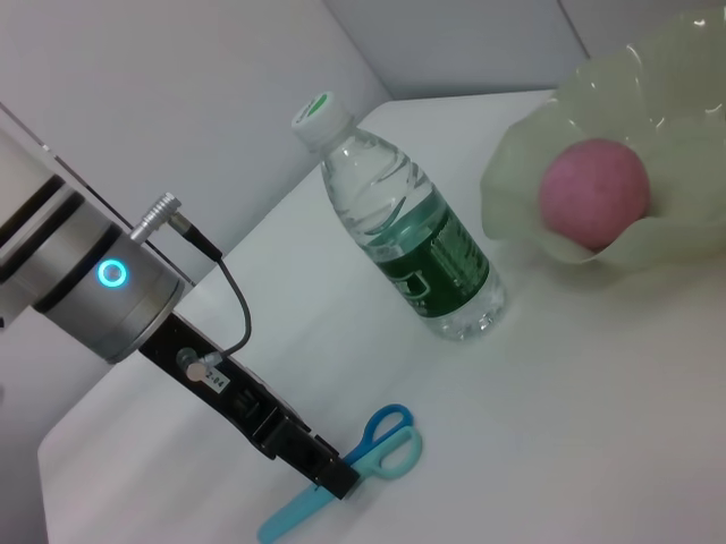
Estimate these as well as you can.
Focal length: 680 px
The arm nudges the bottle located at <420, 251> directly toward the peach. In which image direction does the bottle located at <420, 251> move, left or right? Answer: right
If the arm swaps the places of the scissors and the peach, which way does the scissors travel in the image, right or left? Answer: right
